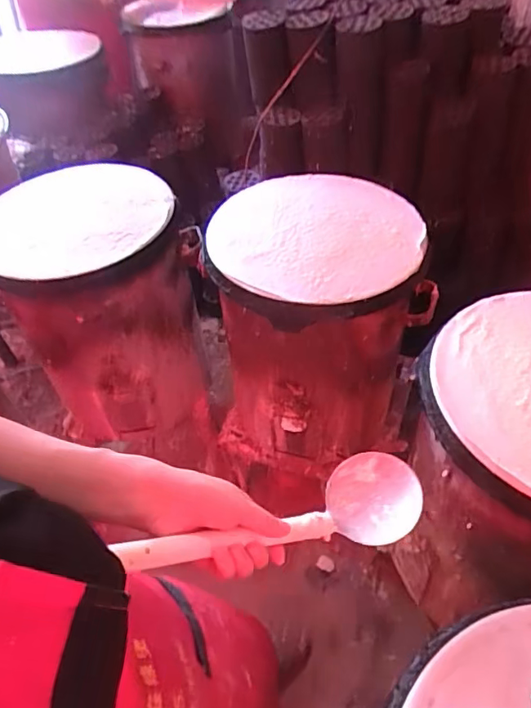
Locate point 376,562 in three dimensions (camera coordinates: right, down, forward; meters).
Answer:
(0.275, 0.515, 1.288)

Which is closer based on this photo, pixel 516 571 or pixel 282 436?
pixel 516 571

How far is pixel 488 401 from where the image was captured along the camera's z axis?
0.655 m

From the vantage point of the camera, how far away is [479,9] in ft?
3.577

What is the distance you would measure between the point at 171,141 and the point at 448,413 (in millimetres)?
1390

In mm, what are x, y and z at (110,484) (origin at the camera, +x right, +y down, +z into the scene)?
(-118, 100, 401)

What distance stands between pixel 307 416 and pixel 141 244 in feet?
1.469

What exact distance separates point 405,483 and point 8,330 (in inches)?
63.46

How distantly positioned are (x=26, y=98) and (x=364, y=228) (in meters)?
1.153

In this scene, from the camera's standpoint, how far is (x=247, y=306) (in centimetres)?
83.1

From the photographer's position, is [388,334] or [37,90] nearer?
[388,334]

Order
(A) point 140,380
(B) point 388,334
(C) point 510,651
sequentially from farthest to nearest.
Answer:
1. (A) point 140,380
2. (B) point 388,334
3. (C) point 510,651

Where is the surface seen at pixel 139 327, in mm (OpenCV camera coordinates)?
(-235, -50, 977)

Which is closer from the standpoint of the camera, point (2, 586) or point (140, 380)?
point (2, 586)

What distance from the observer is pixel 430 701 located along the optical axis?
1.502ft

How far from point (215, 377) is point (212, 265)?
909 mm

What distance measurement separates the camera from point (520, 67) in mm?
1151

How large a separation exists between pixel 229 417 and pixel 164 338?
0.975 ft

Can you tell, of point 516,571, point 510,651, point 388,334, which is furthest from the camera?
point 388,334

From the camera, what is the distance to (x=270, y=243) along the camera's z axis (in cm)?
88.7

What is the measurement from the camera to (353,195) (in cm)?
98.6

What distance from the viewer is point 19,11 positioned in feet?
5.930

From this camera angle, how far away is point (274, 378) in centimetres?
97.7
